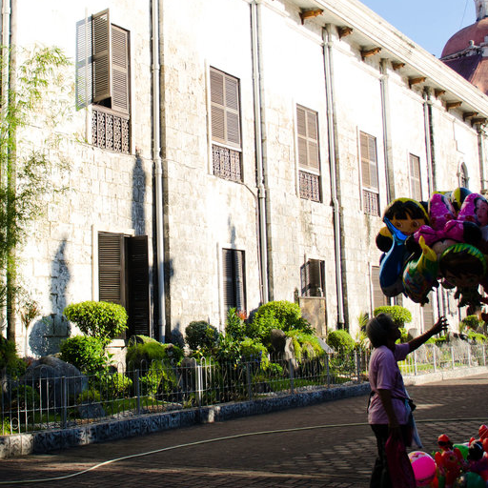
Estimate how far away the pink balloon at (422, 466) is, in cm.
636.3
